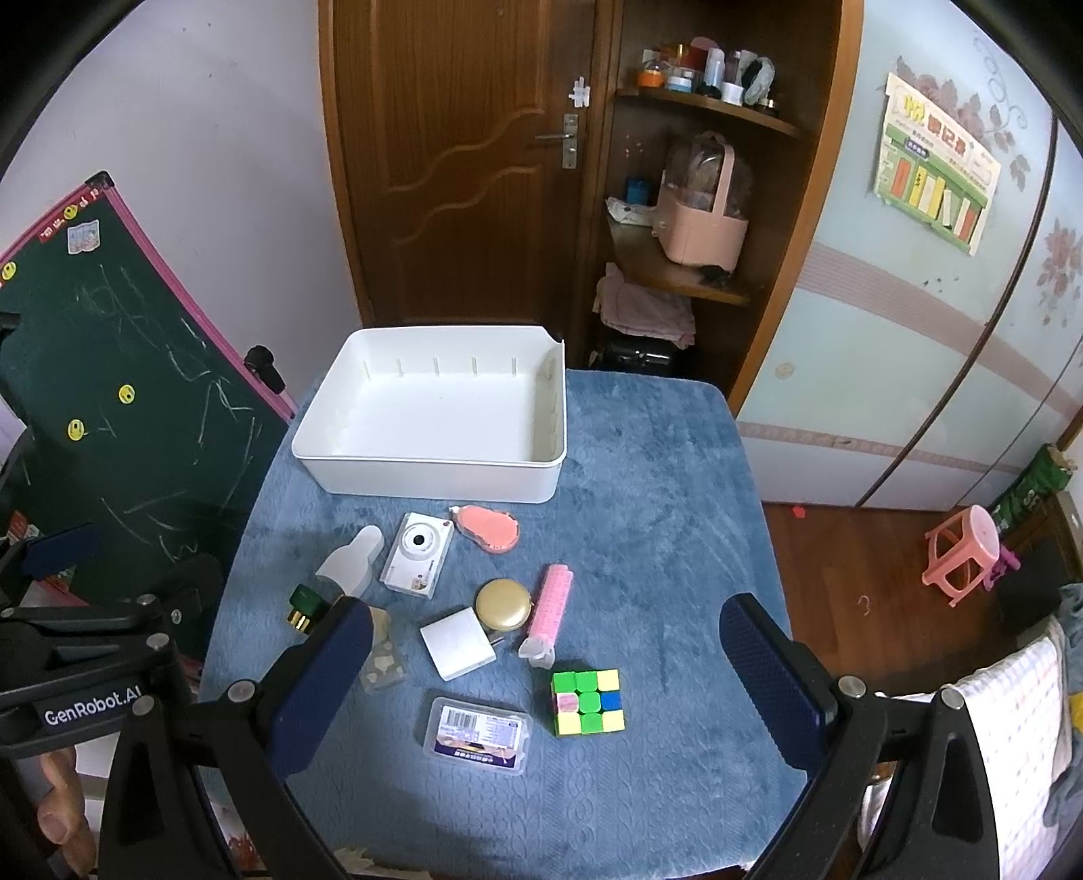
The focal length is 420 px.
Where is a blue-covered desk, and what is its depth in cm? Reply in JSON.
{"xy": [664, 488], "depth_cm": 49.8}
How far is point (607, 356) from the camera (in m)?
1.169
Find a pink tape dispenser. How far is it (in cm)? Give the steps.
Pixel: (489, 530)
Edge pixels: (455, 524), (518, 537)
Size in the image = √((518 - 455)² + (537 - 524)²) = 64 px
True size ≈ 6.9 cm
Depth = focal length · true size / size in the image = 420 · 6.9 / 64 = 45.3 cm
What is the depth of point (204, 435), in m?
0.495
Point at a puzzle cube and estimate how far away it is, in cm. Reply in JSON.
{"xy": [587, 702], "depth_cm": 30.3}
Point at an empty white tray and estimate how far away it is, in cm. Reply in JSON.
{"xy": [434, 474], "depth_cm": 42.7}
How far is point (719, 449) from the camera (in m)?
0.539
